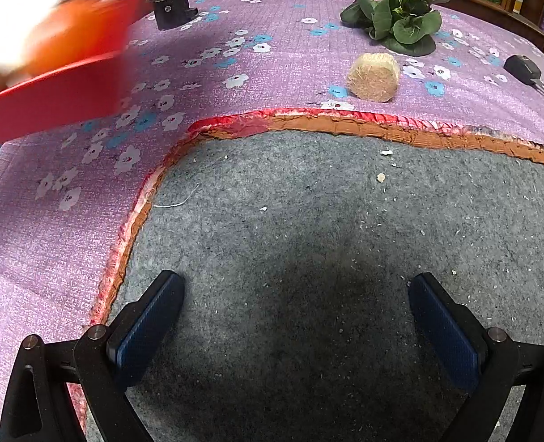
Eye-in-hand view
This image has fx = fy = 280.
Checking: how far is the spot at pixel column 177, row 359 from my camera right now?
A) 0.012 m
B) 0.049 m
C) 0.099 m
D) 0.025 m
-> C
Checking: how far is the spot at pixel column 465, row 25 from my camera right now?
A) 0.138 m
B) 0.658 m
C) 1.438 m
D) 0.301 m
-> D
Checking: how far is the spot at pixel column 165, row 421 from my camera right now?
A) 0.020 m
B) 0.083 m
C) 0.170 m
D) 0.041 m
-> B
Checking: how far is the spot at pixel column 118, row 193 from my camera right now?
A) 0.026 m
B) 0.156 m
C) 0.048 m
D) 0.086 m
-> B
